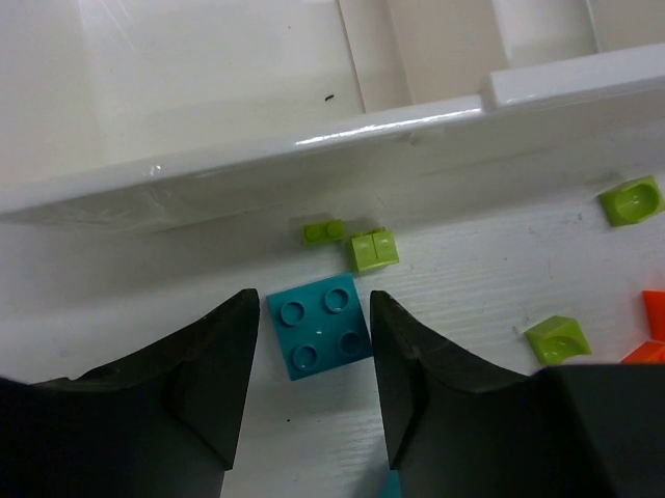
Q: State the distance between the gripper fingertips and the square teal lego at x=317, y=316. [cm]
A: Approximately 0.8 centimetres.
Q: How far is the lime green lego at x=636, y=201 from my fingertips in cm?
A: Approximately 14.0 centimetres.
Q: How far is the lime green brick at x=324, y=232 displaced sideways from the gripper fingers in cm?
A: Right 0.2 centimetres.
